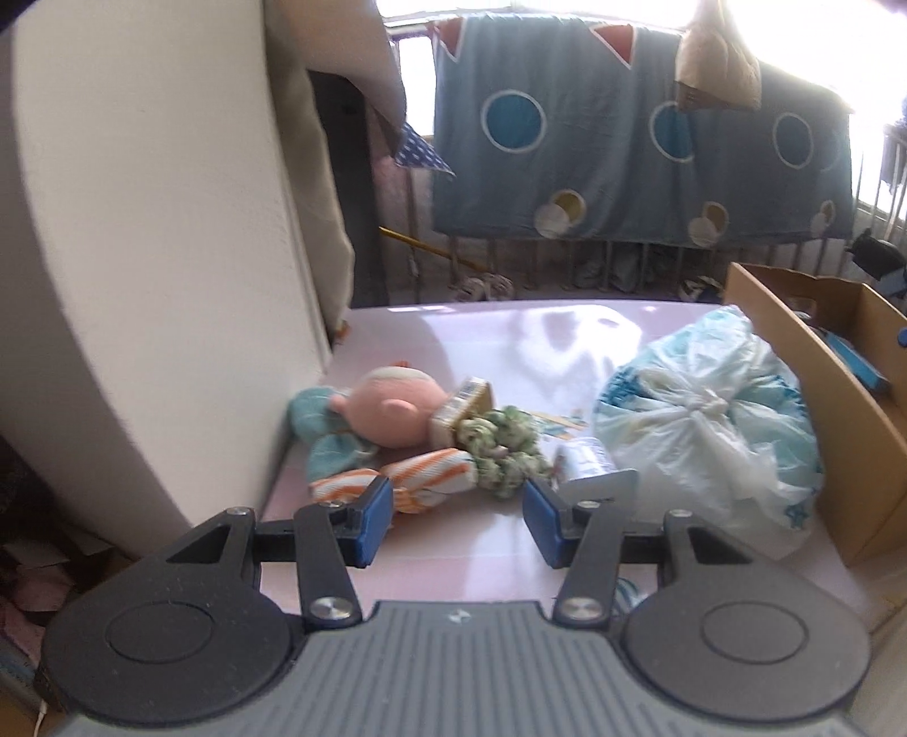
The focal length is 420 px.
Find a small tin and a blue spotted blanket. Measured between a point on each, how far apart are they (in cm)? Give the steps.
Small tin: pixel (465, 403), depth ≈ 38.1 cm
Blue spotted blanket: pixel (624, 142), depth ≈ 119.1 cm
Offset across the image ≈ 100.5 cm
Depth offset = 119.1 - 38.1 = 81.0 cm
Straight-line distance = √(offset across the image² + depth offset²) = √(100.5² + 81.0²) = 129.1 cm
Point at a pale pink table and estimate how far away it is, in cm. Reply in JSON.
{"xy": [488, 341], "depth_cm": 55.6}
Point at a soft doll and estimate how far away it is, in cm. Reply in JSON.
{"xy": [391, 411], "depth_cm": 36.4}
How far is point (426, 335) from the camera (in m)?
0.580
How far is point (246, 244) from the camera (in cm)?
34.6
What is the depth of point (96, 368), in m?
0.183
